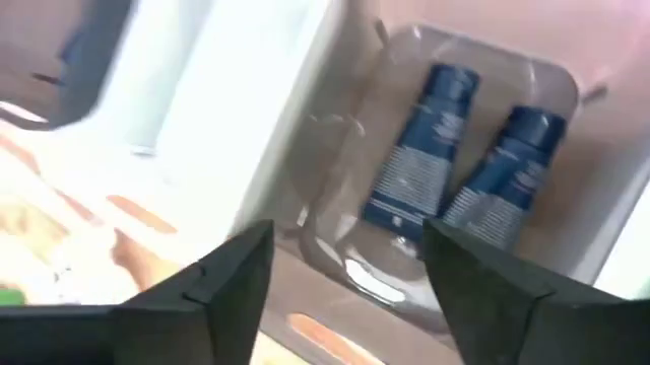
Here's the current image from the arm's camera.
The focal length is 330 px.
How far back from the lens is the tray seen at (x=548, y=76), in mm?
190 mm.
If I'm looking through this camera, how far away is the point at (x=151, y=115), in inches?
It's about 9.9 in away.
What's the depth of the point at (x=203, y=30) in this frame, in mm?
About 259 mm.
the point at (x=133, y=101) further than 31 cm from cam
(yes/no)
no
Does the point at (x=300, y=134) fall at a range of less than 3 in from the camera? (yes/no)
no
